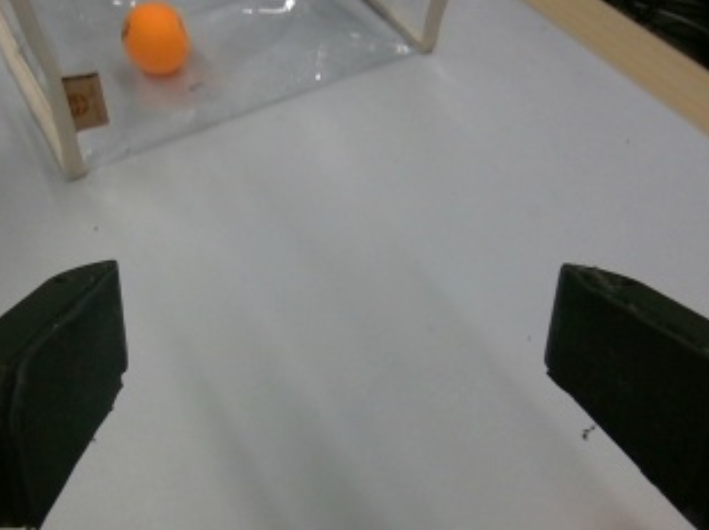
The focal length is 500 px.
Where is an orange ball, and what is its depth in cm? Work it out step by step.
Position in the image: (154, 33)
Edges: (129, 51), (182, 25)
Size in the image = √((182 − 129)² + (51 − 25)²) = 59 px
Actual size ≈ 3.6 cm
Distance = focal length × actual size ÷ size in the image = 500 × 3.6 ÷ 59 = 30.5 cm
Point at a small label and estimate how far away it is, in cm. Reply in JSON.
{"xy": [83, 90], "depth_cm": 23.2}
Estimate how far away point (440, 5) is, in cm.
31.3
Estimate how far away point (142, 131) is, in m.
0.288
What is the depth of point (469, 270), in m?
0.249
